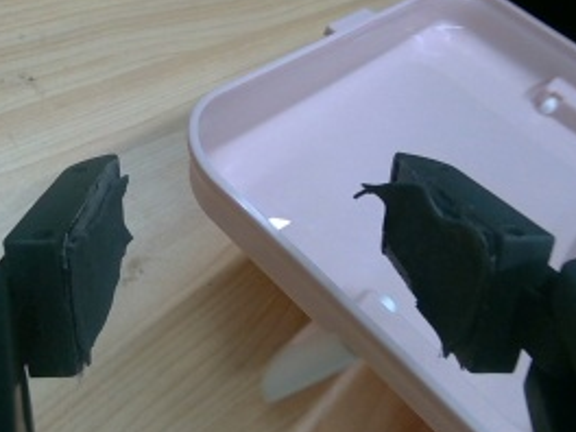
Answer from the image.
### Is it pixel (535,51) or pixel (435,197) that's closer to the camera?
That's pixel (435,197).

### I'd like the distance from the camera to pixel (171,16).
Around 29.4 centimetres.

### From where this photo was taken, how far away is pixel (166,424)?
It's about 18.6 centimetres away.

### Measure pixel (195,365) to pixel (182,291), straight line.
My estimate is 3.3 centimetres.

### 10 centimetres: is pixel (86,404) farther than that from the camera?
yes

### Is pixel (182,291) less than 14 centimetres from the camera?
no

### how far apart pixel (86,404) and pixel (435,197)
My estimate is 15.3 centimetres.

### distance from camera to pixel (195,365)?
It's 20.2 centimetres away.

